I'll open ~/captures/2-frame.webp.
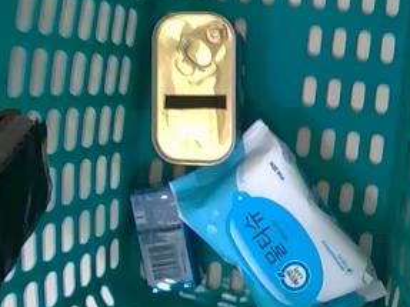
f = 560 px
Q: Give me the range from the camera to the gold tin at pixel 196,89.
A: 37.8cm.
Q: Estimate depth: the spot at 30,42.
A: 30.3cm.
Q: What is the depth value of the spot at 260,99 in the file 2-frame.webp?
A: 41.7cm.
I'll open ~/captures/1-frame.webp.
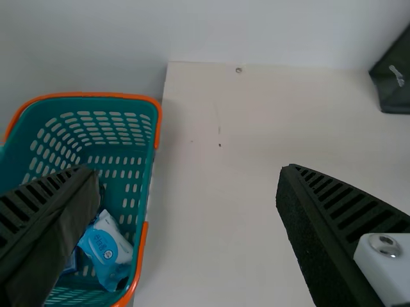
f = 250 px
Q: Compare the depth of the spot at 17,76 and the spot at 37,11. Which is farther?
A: The spot at 17,76.
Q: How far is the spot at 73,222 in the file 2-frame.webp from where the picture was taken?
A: 37.5cm.
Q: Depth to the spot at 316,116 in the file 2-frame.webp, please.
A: 41.0cm.
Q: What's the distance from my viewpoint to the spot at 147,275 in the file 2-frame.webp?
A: 43.1cm.
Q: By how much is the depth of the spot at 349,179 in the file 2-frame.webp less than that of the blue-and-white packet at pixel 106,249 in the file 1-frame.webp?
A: 7.6cm.
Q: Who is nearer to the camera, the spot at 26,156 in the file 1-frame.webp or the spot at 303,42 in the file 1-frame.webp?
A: The spot at 26,156 in the file 1-frame.webp.
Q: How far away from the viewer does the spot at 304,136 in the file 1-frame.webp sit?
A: 51.4cm.
